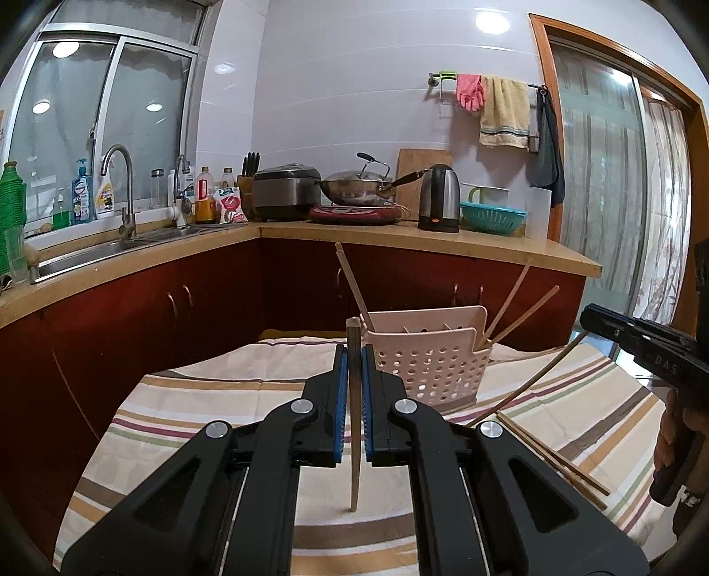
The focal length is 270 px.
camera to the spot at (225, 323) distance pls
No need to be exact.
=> Estimated at 83 cm.
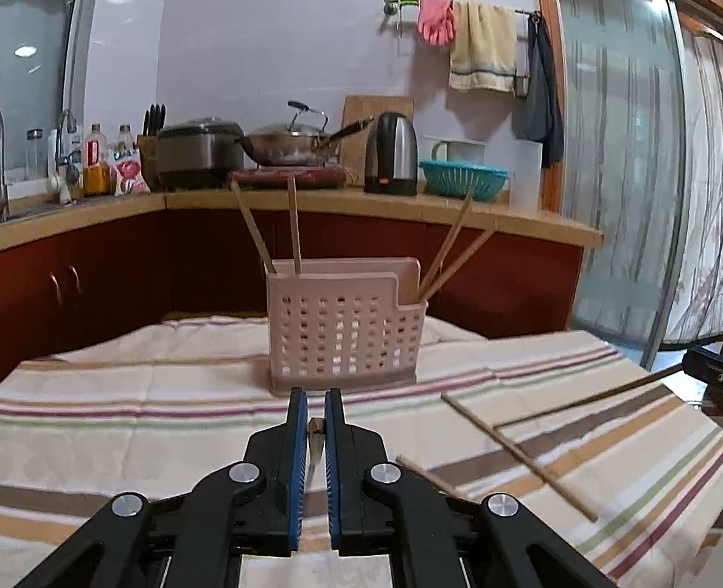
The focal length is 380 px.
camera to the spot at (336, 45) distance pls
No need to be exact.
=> Estimated at 122 cm.
